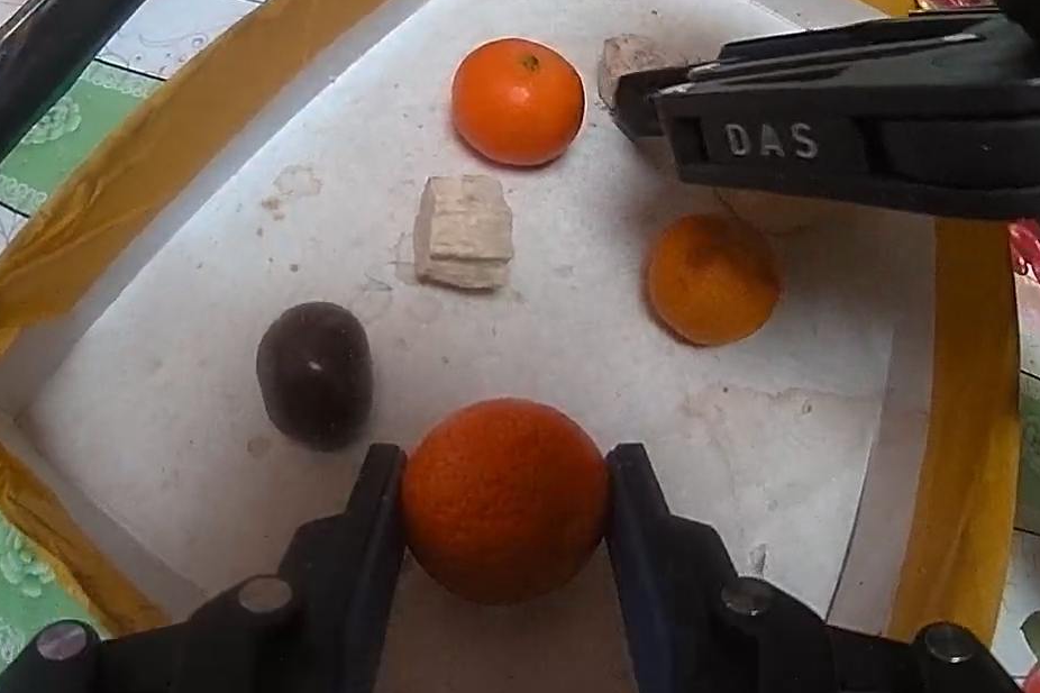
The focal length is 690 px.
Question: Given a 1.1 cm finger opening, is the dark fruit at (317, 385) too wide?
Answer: yes

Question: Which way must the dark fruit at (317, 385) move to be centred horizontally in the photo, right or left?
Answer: right

